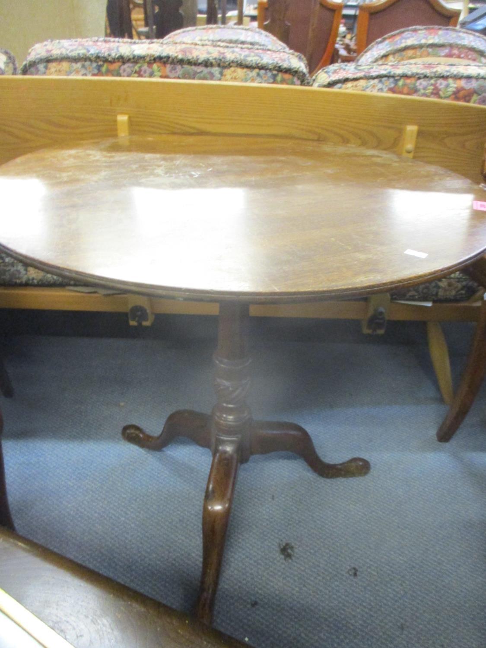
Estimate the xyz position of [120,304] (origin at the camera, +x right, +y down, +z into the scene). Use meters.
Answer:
(-0.36, -0.06, 1.35)

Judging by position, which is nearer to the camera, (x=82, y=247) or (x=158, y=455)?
(x=82, y=247)

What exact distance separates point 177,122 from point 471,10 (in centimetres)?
555

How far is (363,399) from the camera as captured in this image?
4.77 feet

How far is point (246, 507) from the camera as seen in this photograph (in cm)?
110

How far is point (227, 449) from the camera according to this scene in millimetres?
1028

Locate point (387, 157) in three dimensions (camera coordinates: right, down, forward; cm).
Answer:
(34, -40, 109)

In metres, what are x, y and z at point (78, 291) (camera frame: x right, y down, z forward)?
(-0.47, -0.09, 1.31)

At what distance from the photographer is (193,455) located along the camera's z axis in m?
1.24

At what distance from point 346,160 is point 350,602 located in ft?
3.09

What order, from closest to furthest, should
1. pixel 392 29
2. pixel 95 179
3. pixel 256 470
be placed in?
1. pixel 95 179
2. pixel 256 470
3. pixel 392 29

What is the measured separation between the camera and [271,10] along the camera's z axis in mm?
3416

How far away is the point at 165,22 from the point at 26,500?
11.8 feet

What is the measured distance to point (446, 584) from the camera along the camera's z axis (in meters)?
0.95

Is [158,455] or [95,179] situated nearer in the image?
[95,179]

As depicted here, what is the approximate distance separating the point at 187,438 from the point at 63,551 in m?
0.41

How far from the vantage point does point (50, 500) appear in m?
1.10

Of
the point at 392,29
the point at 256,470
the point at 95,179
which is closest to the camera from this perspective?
the point at 95,179

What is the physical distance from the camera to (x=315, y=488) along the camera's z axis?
1.16 metres

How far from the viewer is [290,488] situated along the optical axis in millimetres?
1155

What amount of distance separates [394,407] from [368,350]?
1.02 feet

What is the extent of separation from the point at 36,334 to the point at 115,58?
1.00 m

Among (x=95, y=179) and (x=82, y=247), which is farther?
(x=95, y=179)
